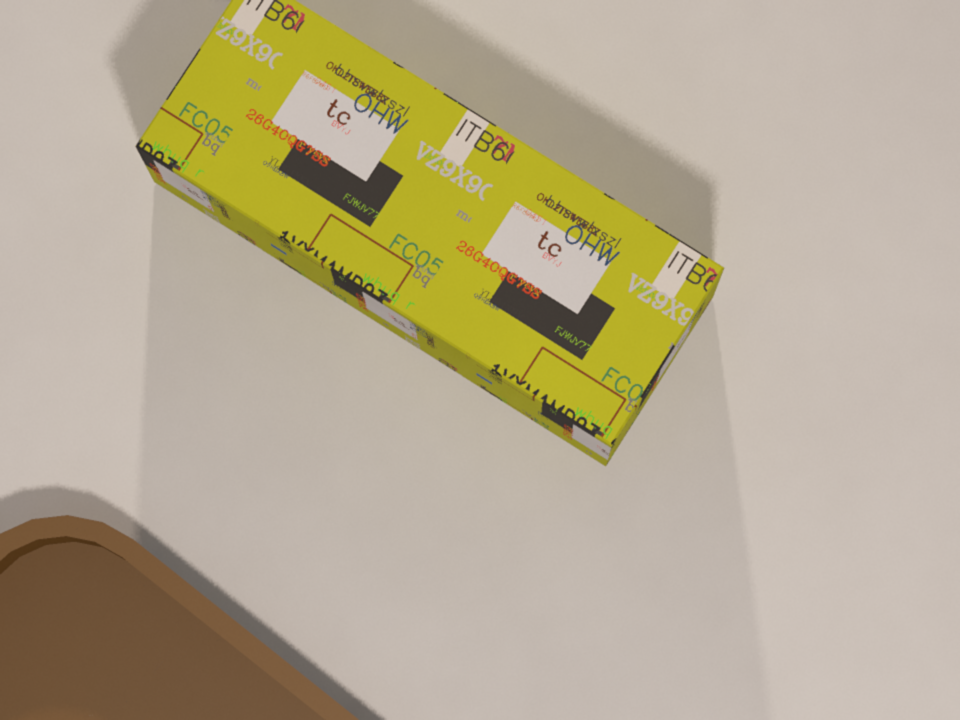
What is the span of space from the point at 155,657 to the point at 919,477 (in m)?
0.28

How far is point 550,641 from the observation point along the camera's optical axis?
130.5cm

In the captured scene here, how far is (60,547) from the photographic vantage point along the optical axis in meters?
1.31

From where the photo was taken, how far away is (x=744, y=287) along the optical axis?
1.32 m

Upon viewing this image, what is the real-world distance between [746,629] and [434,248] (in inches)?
7.25

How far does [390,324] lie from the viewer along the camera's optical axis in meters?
1.30

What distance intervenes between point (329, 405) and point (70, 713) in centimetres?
14.5

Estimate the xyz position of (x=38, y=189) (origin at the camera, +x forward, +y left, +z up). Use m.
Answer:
(1.328, 0.163, 0.063)

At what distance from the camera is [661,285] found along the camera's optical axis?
125.0 cm

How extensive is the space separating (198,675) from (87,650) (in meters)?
0.04

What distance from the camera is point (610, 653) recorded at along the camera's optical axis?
1.30 m

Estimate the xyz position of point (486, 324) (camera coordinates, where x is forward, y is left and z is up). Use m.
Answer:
(1.249, -0.002, 0.012)

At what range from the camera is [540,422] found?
1.30 meters

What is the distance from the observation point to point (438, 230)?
4.111 ft

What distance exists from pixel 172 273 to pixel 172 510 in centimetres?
8.7

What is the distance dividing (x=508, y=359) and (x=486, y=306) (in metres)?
0.02

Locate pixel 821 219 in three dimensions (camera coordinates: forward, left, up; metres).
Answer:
(1.325, -0.125, 0.052)

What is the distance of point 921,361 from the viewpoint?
1.32 m
